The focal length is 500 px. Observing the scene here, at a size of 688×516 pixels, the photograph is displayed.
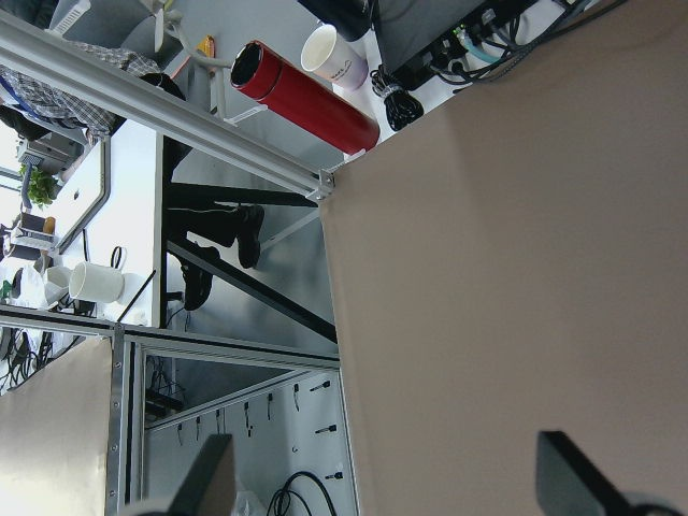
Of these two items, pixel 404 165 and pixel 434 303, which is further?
pixel 404 165

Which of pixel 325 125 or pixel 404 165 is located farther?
pixel 325 125

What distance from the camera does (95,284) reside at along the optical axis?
1.266m

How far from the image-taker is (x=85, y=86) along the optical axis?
1.620ft

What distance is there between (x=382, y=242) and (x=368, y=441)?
26.1 centimetres

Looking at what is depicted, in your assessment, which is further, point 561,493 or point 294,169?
point 294,169

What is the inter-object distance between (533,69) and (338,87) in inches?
16.44

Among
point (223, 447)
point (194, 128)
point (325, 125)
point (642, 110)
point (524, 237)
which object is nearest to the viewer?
point (223, 447)

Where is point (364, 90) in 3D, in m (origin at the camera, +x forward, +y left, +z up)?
(0.877, -0.036, 0.298)

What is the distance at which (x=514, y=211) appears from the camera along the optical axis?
0.553m

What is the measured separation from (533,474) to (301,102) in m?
0.558

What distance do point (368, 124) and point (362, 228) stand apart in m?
0.198

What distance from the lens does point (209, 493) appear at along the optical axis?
0.341 ft

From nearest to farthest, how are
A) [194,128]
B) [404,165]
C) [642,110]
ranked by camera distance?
1. [642,110]
2. [194,128]
3. [404,165]

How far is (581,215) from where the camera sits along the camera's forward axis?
1.631 feet

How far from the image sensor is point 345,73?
2.797 feet

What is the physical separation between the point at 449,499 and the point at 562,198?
342 millimetres

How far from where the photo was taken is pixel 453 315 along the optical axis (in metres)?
0.581

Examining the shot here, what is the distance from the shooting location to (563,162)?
1.716ft

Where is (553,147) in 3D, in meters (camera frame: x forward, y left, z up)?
(0.535, -0.223, 0.121)

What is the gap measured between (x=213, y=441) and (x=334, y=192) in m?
0.679

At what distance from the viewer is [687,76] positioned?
44.2 centimetres

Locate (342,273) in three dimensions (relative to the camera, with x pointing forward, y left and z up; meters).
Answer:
(0.730, 0.003, -0.019)
